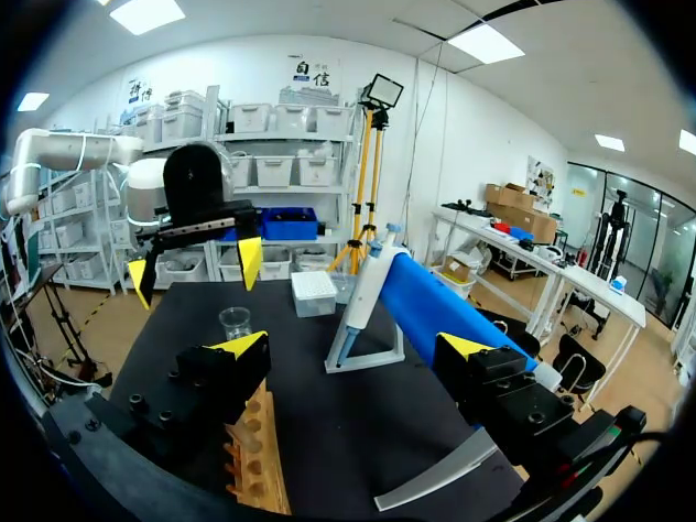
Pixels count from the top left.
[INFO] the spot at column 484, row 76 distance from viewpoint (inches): 73
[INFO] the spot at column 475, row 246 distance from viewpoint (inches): 112
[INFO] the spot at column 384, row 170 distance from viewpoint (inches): 92
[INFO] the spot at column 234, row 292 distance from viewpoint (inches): 25
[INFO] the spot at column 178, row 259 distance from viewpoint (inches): 69
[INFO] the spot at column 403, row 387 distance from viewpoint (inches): 15
